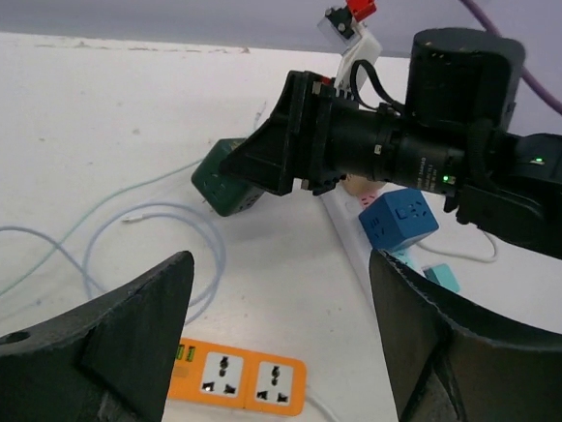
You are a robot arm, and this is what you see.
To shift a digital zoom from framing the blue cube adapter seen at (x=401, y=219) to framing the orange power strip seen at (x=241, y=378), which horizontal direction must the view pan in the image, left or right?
left
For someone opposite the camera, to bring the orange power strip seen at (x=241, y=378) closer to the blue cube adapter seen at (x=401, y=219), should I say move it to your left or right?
left
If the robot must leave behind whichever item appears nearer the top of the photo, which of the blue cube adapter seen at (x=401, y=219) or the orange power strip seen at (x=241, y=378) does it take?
the orange power strip
